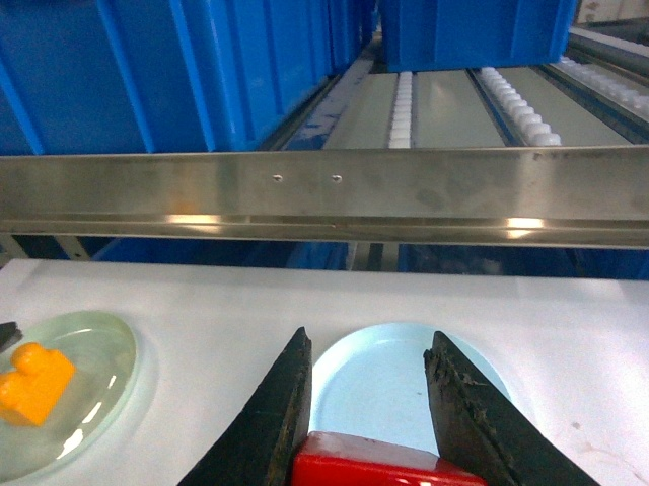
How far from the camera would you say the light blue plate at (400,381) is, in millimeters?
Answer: 382 millimeters.
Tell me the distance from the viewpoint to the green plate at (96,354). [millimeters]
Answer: 438 millimeters.
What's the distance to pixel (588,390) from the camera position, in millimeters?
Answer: 362 millimeters.
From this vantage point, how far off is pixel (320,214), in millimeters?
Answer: 406 millimeters.
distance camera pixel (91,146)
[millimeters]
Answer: 409 millimeters.
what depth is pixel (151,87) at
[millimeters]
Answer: 360 millimeters.
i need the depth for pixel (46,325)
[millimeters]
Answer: 458 millimeters.
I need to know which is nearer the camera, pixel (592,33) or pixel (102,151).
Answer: Pixel (102,151).
